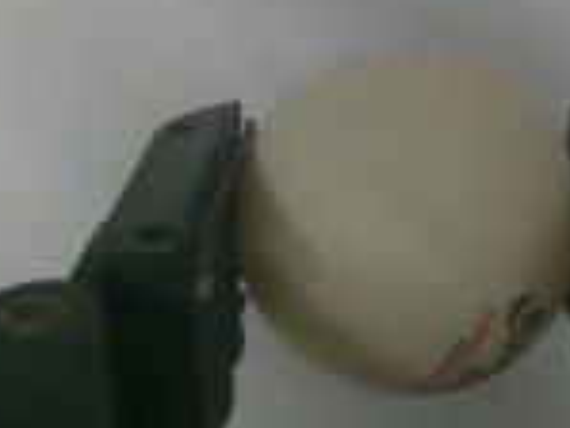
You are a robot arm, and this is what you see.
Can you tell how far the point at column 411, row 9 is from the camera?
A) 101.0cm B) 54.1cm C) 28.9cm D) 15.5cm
D)

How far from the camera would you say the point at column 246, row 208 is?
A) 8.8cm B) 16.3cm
A)

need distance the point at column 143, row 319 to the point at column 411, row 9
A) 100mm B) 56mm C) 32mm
A)

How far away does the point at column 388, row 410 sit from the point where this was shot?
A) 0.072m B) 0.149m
B)

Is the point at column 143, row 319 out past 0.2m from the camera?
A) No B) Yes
A)

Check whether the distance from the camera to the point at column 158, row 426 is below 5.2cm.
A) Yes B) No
B)

